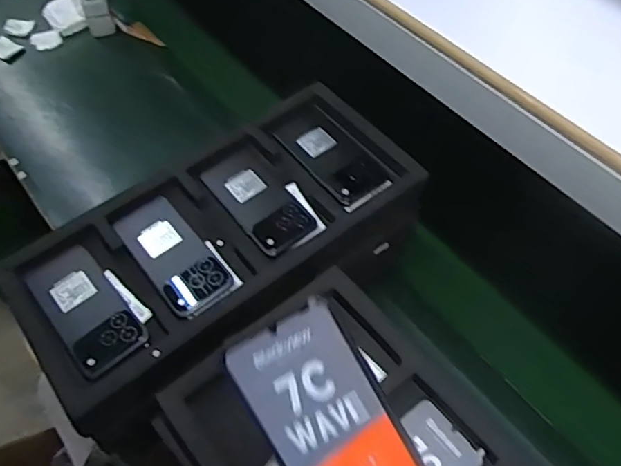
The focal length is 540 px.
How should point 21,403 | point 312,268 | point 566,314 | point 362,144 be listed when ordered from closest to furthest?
point 312,268, point 362,144, point 566,314, point 21,403

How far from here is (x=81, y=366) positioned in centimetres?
56.3

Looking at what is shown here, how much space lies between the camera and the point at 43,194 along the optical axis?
3.316 ft

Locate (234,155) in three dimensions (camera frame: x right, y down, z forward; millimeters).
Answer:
(-101, -103, 720)

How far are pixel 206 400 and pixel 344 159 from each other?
0.36 meters

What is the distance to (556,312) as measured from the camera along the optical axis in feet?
2.64

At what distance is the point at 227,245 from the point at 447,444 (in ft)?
1.08

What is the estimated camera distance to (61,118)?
1.09 m

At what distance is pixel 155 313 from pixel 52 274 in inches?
5.21

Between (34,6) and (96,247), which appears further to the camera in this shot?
(34,6)

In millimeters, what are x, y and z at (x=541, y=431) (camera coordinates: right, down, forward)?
(311, 266, 739)

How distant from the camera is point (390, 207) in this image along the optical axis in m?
0.67

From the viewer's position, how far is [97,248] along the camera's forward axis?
0.64 meters

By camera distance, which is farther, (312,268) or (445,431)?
(312,268)

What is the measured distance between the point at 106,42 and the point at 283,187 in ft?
2.47

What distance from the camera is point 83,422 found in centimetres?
53.0

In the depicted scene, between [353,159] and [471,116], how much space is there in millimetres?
160

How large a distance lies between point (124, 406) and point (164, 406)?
3.08 inches

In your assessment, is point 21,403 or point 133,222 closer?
point 133,222

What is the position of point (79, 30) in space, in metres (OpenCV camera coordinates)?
(-0.512, -0.448, 1.194)

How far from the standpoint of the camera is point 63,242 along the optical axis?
637mm

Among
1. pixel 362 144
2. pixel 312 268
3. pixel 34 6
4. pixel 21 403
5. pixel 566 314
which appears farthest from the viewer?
pixel 21 403

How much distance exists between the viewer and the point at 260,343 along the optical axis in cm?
33.1
